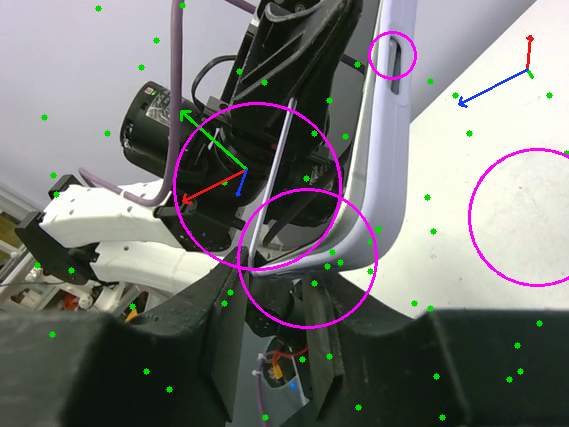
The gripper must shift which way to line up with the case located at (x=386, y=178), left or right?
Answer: right
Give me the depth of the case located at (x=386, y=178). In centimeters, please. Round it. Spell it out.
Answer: eight centimetres
